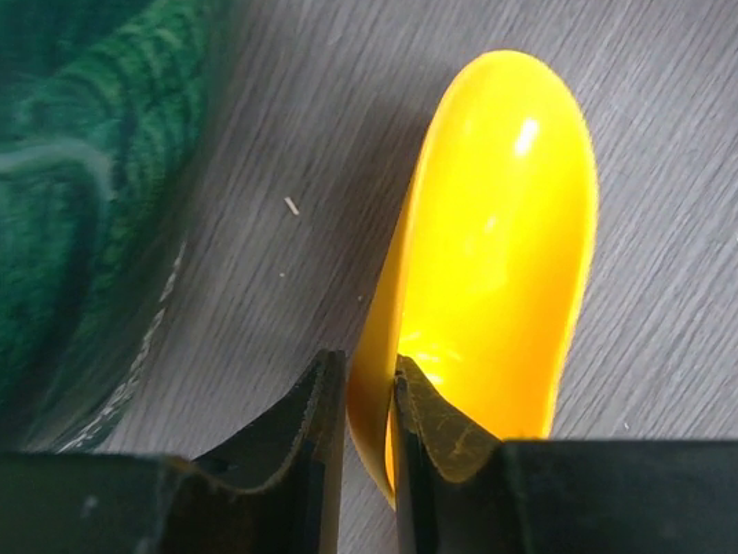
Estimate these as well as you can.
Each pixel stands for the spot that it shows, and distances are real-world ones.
line length the spot at x=271, y=19 to the spot at x=141, y=208 ... 9.9 centimetres
the spot at x=186, y=13 depth from viewpoint ... 7.8 centimetres
the spot at x=141, y=208 depth from viewpoint ... 8.7 centimetres
the spot at x=80, y=6 distance to camera ... 6.7 centimetres
